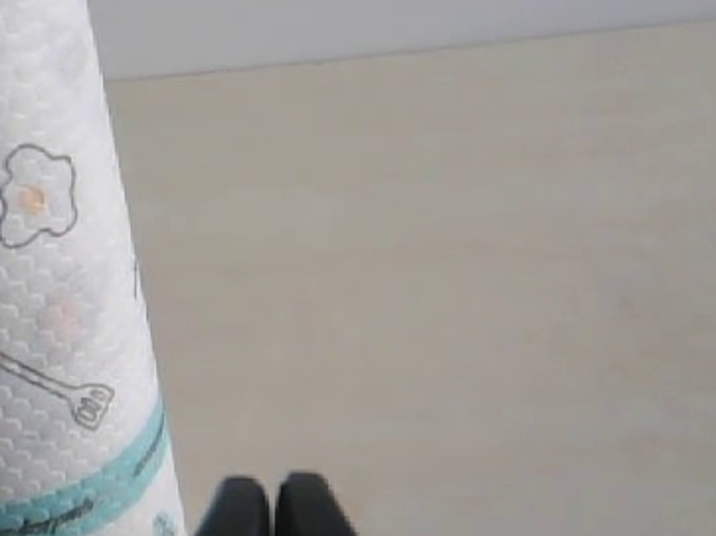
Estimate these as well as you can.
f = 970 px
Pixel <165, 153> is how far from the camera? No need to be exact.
~57 centimetres
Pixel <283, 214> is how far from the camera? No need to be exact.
~50 centimetres
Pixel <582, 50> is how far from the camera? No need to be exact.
~63 centimetres
